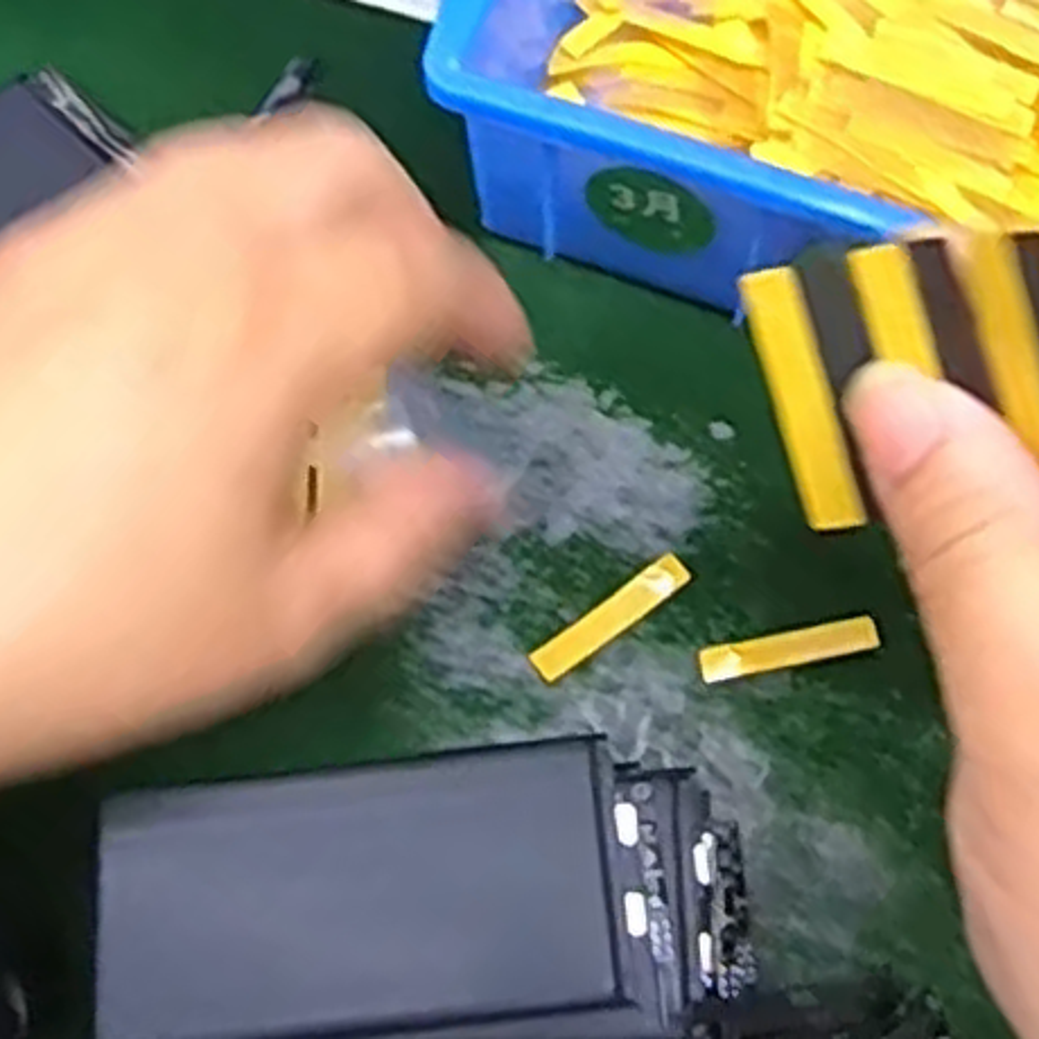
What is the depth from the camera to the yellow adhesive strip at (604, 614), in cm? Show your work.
Edges: (536, 673), (683, 563)
True span across the view ≈ 4.0 cm
Span in the image = √((683 − 536)² + (673 − 563)²) = 184 px
Focal length ≈ 1340 px
Distance = focal length × true span ÷ span in the image = 1340 × 4.0 ÷ 184 = 29.1 cm
